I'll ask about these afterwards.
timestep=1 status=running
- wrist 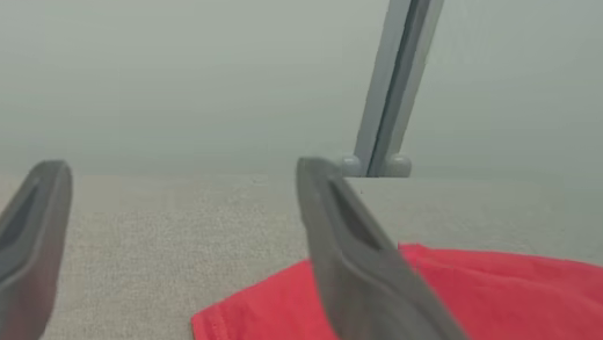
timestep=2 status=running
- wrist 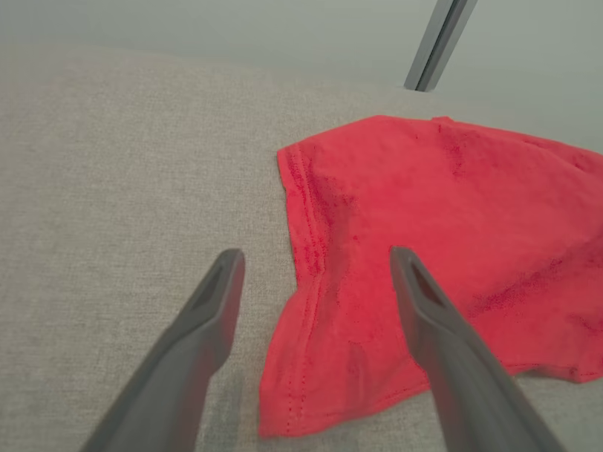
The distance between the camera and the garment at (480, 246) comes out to 18.7 centimetres.
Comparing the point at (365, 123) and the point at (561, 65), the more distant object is the point at (561, 65).
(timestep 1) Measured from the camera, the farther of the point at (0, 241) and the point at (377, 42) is the point at (377, 42).
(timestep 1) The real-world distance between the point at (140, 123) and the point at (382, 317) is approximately 67.6 centimetres.
